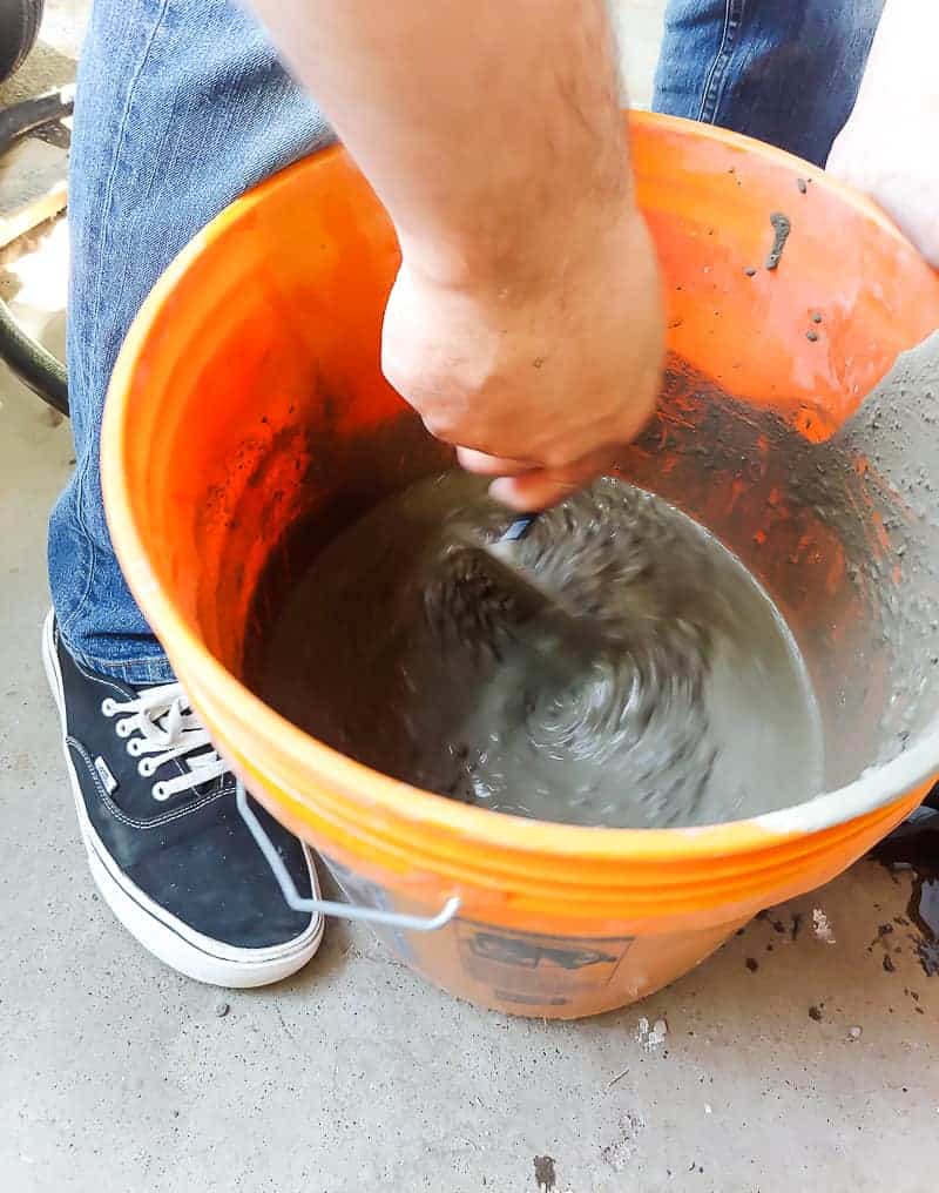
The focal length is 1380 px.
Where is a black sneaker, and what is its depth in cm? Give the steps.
Location: (175, 831)
Endpoints: (44, 627), (272, 978)
Apparent size = √((272 - 44)² + (978 - 627)²) = 419 px
Actual size ≈ 25.8 cm
Depth = focal length · actual size / apparent size = 1380 · 25.8 / 419 = 85.0 cm
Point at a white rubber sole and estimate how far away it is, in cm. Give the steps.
Location: (153, 915)
Endpoints: (42, 637), (249, 986)
Apparent size = √((249 - 42)² + (986 - 637)²) = 406 px
Actual size ≈ 24.2 cm
Depth = focal length · actual size / apparent size = 1380 · 24.2 / 406 = 82.3 cm
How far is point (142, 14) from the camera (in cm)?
70.6
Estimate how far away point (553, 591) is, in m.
0.860
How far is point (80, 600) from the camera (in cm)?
87.6
